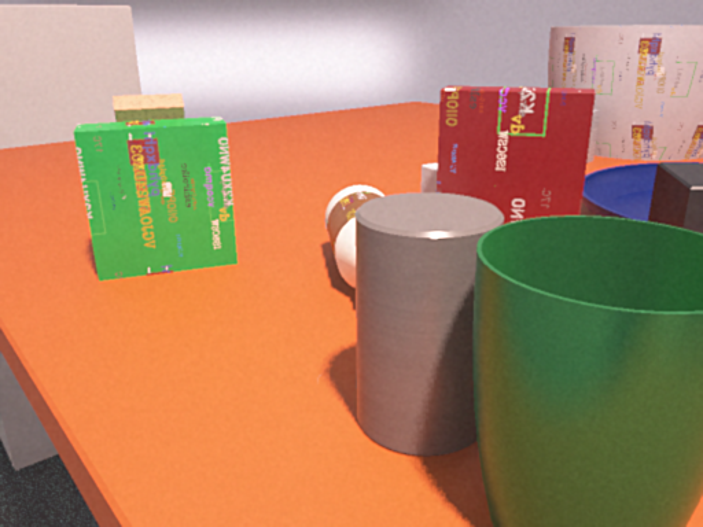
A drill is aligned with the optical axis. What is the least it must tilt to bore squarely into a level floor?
69°

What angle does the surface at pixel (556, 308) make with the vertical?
0°

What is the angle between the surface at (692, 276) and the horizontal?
89°

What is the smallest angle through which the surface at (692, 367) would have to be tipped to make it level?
89°

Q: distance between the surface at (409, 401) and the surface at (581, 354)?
0.089 m

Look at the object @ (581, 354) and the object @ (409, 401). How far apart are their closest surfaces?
0.008 m

